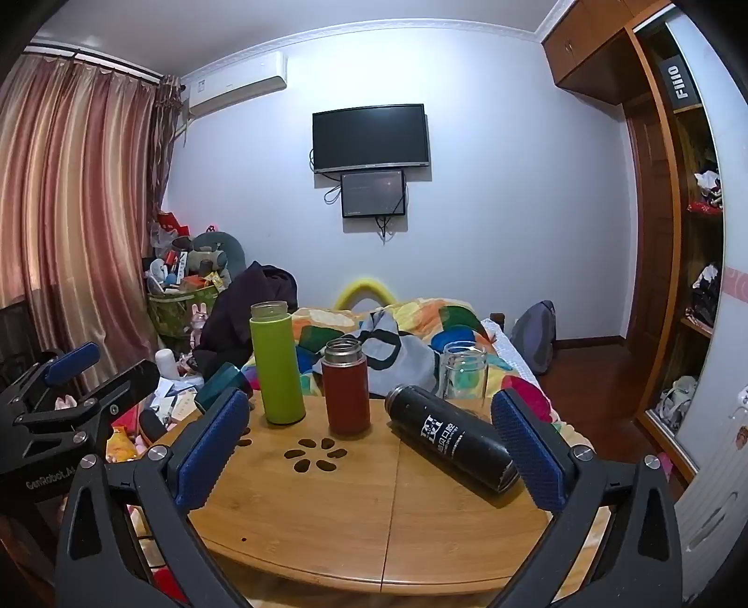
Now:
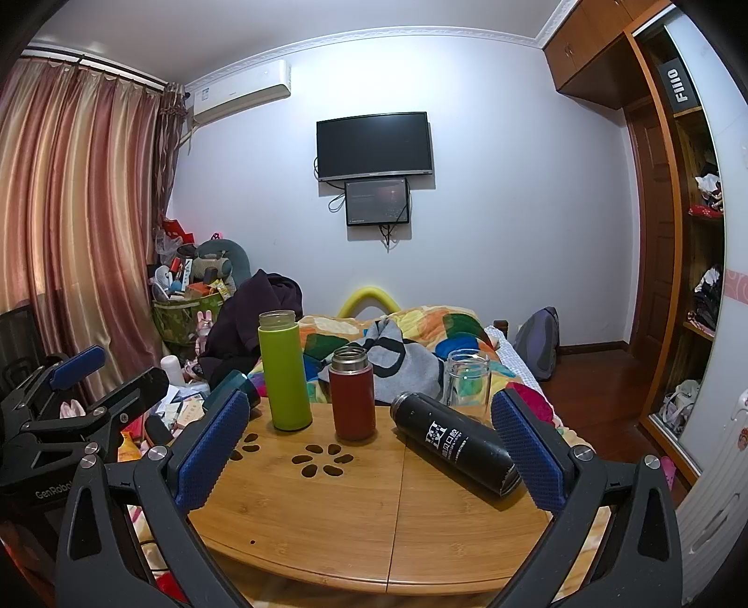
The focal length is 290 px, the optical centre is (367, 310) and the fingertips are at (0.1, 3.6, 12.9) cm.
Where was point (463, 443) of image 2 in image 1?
[459, 438]
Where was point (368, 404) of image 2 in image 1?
[362, 397]
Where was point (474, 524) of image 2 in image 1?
[470, 521]
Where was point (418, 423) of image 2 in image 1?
[413, 417]
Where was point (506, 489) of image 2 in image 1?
[503, 486]
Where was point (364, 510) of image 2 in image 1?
[358, 507]
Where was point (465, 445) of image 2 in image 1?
[461, 440]
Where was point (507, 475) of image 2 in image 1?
[505, 472]
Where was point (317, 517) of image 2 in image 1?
[309, 514]
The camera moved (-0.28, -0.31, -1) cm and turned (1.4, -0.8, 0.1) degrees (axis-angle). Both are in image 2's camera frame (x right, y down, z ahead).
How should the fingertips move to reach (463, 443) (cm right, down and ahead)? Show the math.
Match in image 1: (459, 438)
Lens distortion: too large to triangulate
Depth ~ 28.6 cm
Right of the camera ~ 10.7 cm
Down from the camera ~ 14.9 cm
From the fingertips = (right, down, depth) - fingertips = (10.7, 14.9, 28.6) - (0.1, 3.6, 12.9) = (10.6, 11.3, 15.7) cm
Between the fingers? no
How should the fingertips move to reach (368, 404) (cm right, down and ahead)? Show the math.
Match in image 1: (362, 397)
Lens distortion: small
Without the rotation = (362, 397) rotated by (-1.4, 0.8, -0.1) degrees = (366, 405)
Shift in x = 366 - 368 = -2 px, too small to triangulate
Depth ~ 38.3 cm
Right of the camera ~ 0.2 cm
Down from the camera ~ 12.9 cm
From the fingertips = (right, down, depth) - fingertips = (0.2, 12.9, 38.3) - (0.1, 3.6, 12.9) = (0.1, 9.3, 25.4) cm
Between the fingers? no
